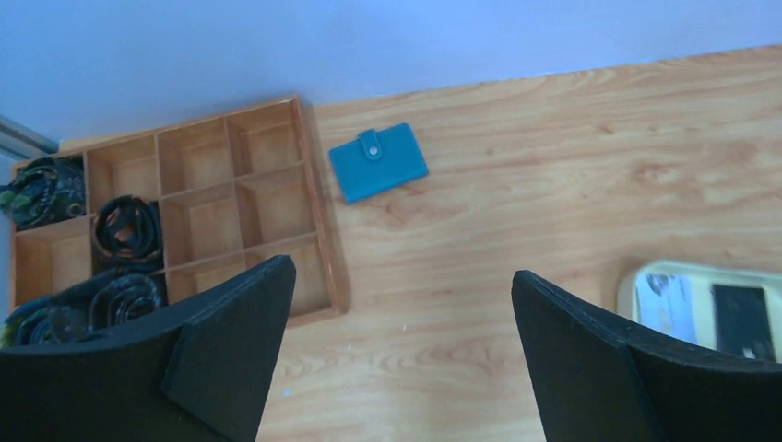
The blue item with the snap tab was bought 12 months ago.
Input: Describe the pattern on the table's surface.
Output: Light brown wood grain
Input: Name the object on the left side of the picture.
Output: It is a wooden tray divided into compartments.
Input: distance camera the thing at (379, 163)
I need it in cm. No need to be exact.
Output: Around 48 cm.
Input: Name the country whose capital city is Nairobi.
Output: Nairobi is the capital of Kenya.
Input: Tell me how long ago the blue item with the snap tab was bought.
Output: It was bought 12 months ago.
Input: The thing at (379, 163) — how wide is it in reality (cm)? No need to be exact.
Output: Around 10 cm.
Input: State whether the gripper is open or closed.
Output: The gripper is open.
